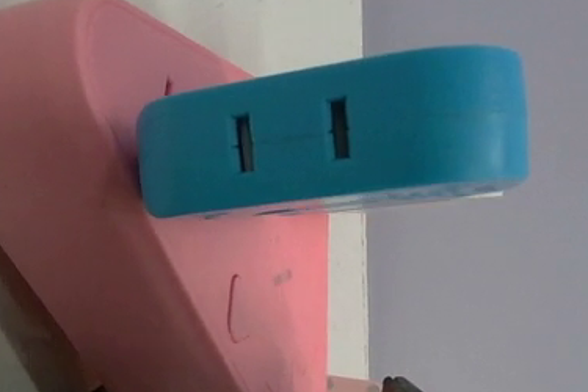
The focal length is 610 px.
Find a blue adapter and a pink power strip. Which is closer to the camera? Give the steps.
Blue adapter: at (417, 126), depth ≈ 7.4 cm
Pink power strip: at (195, 315), depth ≈ 10.7 cm
Comparison: 7.4 < 10.7
Answer: blue adapter
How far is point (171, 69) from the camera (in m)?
0.11
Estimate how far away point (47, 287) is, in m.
0.11
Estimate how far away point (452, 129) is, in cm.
7.3
